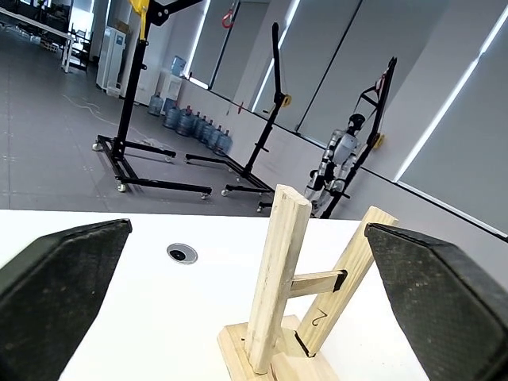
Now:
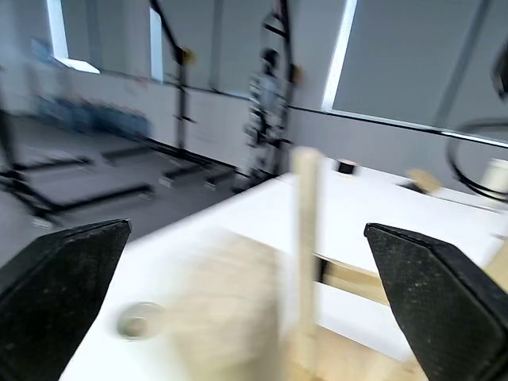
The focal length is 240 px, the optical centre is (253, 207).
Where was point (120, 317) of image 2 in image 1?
[174, 249]
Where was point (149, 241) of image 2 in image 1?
[206, 216]
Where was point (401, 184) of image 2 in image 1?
hidden
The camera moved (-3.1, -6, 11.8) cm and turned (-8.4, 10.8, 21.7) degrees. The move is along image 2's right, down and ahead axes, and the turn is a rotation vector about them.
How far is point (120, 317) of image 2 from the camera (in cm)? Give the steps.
In image 1: (174, 249)
Lens distortion: small
Without the rotation = (174, 249) rotated by (8.4, -10.8, -21.7) degrees = (140, 252)
Disparity in y = 252 - 317 = -65 px
Pixels from centre = 252 - 207 = 45 px
Depth = (focal length * move down - pixels from centre * move ahead) / disparity = (240 * (-6) - 45 * 11.8) / (-65) = (-1440 - 531) / (-65) = -1971 / (-65) = 30.3 cm
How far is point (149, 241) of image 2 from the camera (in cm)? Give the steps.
In image 1: (206, 216)
Lens distortion: small
Without the rotation = (206, 216) rotated by (8.4, -10.8, -21.7) degrees = (158, 208)
Disparity in y = 208 - 241 = -33 px
Pixels from centre = 208 - 207 = 1 px
Depth = (focal length * move down - pixels from centre * move ahead) / disparity = (240 * (-6) - 1 * 11.8) / (-33) = (-1440 - 11.8) / (-33) = -1451.8 / (-33) = 44.0 cm
